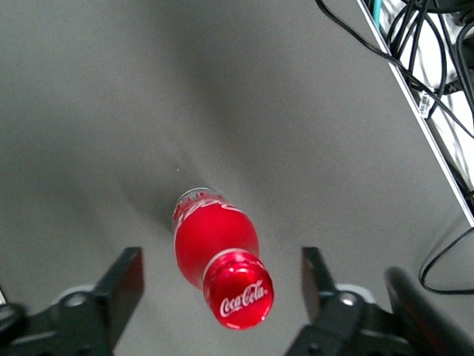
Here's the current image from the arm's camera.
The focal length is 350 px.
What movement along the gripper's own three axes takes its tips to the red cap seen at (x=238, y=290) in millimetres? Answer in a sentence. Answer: Expressed in the hand's own frame, the displacement to the red cap seen at (x=238, y=290) is 9mm to the right, 3mm down and 20mm back.
